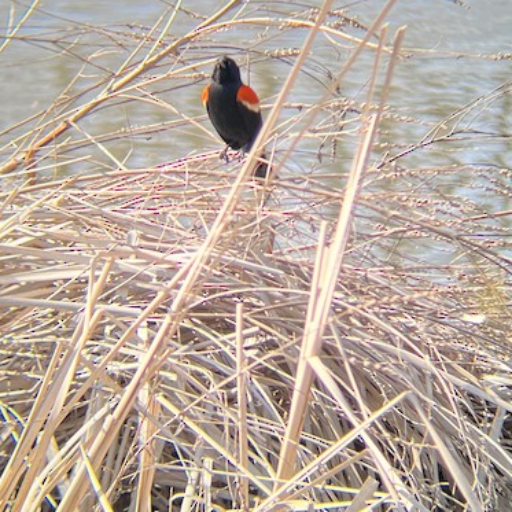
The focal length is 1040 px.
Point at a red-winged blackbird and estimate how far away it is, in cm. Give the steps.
Pixel: (234, 109)
Endpoints: (217, 62), (257, 175)
Size in pixels = sqrt((257 - 217)^2 + (175 - 62)^2) = 120 px
Actual size: about 19.0 cm
Depth = focal length * actual size / size in pixels = 1040 * 19.0 / 120 = 164.7 cm
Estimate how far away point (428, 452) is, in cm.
189.6
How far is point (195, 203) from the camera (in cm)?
177.7
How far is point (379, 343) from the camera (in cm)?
181.7
